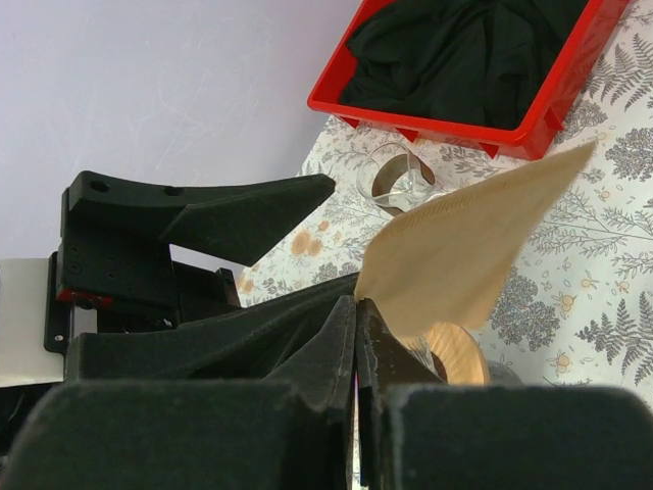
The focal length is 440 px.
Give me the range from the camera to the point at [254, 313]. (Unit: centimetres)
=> About 17.9 cm
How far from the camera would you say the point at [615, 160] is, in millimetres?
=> About 438 mm
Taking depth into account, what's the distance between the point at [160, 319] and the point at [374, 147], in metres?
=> About 0.569 m
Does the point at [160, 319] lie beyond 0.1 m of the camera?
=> Yes
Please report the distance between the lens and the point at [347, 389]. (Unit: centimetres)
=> About 7.5 cm
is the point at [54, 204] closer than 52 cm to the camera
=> No
